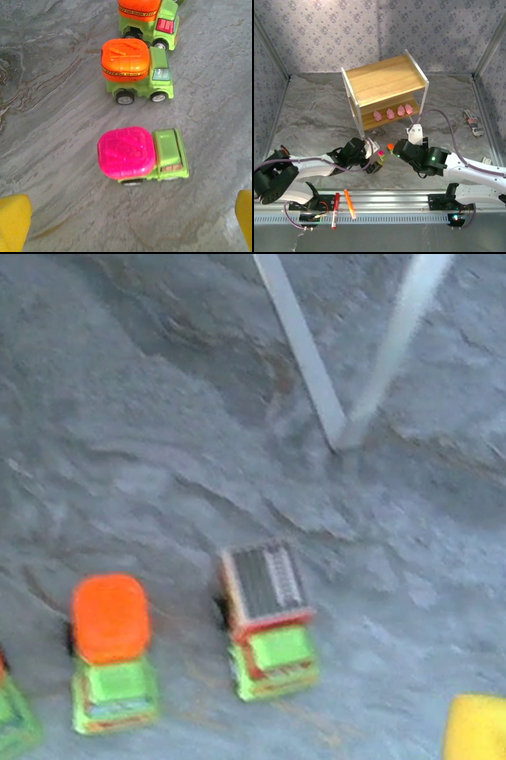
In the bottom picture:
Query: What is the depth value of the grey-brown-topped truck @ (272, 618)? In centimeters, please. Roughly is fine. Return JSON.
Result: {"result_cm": 24}
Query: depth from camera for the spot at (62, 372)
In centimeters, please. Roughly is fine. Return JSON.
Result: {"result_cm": 31}
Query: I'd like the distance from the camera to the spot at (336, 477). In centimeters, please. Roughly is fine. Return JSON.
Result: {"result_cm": 31}
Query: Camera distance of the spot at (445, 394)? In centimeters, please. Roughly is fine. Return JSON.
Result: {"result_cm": 33}
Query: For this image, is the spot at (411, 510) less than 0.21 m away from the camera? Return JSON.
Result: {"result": false}
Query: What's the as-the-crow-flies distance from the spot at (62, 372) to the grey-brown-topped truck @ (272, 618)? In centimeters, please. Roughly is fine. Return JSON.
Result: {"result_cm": 16}
